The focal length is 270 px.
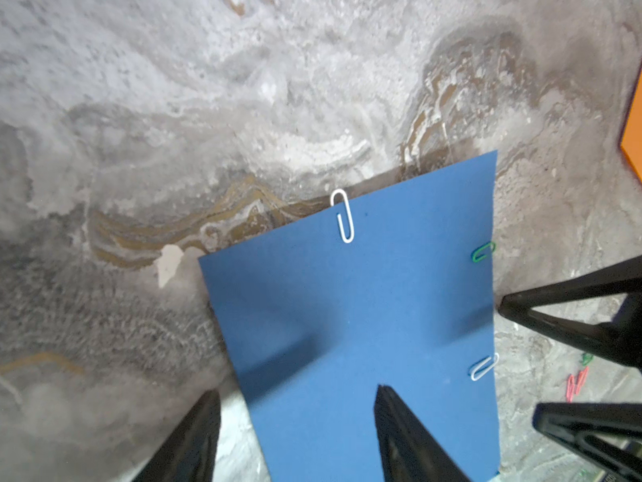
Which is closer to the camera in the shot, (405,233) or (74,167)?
(74,167)

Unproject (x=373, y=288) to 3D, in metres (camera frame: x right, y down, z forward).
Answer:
(0.023, 0.020, 0.122)

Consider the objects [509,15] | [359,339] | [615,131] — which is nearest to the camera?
[359,339]

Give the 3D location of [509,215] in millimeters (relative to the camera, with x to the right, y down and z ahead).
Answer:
(113, -14, 174)

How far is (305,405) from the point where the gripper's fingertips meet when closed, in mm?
22

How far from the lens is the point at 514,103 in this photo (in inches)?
6.39

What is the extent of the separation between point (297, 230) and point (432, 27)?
0.105 meters

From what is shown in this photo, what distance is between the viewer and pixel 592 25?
19.5 cm

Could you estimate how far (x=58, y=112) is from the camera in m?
0.064

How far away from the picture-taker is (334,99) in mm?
104

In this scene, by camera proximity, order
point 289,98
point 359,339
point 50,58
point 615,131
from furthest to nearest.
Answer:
point 615,131, point 359,339, point 289,98, point 50,58

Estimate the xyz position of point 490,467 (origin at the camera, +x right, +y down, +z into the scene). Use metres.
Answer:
(0.117, 0.147, 0.196)

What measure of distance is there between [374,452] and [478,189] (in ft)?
0.447

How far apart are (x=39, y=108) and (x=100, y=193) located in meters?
0.022

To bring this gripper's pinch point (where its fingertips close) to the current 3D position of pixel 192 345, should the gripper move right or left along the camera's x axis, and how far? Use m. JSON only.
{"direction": "left", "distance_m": 0.035}

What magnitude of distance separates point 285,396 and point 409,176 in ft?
0.342

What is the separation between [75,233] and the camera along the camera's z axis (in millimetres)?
68

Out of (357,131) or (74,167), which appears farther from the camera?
(357,131)

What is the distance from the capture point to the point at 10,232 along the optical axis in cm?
6.1

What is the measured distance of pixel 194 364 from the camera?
8.8cm

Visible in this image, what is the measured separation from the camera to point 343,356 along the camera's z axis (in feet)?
0.389

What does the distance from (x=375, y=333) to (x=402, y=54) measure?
0.375 feet

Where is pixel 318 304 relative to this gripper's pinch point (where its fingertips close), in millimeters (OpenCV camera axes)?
(7, -28, 15)

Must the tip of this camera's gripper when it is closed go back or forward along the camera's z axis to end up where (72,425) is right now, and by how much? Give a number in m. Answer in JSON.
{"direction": "back", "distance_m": 0.022}

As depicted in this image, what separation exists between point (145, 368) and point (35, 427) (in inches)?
1.15

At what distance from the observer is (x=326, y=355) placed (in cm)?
11.4

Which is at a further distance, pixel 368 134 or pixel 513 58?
pixel 513 58
